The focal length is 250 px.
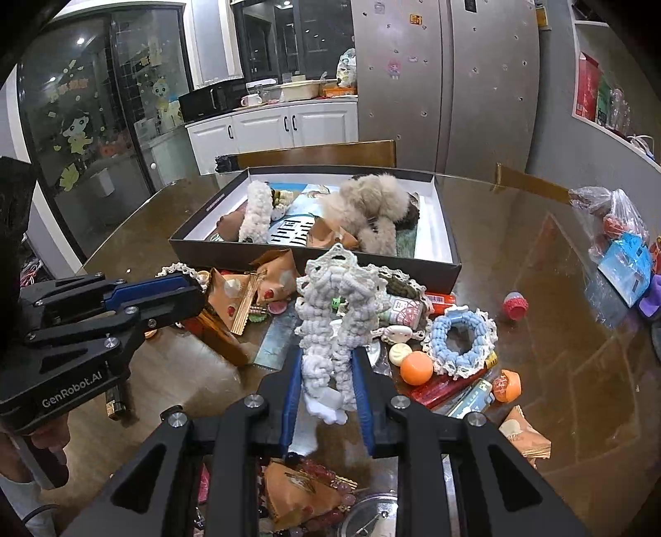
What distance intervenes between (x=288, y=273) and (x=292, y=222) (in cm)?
12.6

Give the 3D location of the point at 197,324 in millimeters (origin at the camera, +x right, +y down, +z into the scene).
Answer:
(-83, 25, 149)

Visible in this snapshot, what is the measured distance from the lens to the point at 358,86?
88.2 cm

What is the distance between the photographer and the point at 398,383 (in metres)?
0.170

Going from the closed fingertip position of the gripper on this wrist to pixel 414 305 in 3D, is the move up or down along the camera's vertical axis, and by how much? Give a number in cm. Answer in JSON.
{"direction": "up", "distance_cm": 2.1}

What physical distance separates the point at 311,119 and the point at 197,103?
0.897 metres

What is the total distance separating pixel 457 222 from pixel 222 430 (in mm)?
351

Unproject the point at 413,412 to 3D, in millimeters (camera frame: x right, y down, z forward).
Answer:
(28, 41, 71)

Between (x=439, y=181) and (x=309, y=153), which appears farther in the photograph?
(x=309, y=153)

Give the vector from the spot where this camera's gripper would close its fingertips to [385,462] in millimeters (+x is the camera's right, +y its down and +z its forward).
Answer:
(38, 79, 5)

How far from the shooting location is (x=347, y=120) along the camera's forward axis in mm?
1345

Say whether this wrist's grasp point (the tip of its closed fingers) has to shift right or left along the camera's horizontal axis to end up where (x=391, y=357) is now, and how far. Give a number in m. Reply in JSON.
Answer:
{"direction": "right", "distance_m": 0.048}

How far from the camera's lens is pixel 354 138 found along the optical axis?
1429mm

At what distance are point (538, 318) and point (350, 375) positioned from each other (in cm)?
22.1

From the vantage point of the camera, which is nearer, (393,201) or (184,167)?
(393,201)

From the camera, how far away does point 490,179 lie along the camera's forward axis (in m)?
1.018

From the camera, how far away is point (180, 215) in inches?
15.64

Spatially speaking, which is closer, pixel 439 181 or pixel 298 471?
pixel 298 471

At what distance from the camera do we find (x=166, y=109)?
1.322 m

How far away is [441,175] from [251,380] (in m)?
0.465

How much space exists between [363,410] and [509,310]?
0.617 feet

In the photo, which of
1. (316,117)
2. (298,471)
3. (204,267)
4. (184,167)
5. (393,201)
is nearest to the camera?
(298,471)

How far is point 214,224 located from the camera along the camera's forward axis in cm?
33.3

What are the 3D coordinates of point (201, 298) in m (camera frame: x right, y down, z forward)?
(-0.075, 0.008, 0.140)

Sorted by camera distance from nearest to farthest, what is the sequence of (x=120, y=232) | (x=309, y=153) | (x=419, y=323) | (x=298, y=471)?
(x=298, y=471), (x=419, y=323), (x=120, y=232), (x=309, y=153)

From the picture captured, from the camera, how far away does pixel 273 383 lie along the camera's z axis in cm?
8.9

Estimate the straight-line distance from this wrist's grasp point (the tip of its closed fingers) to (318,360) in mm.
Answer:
20
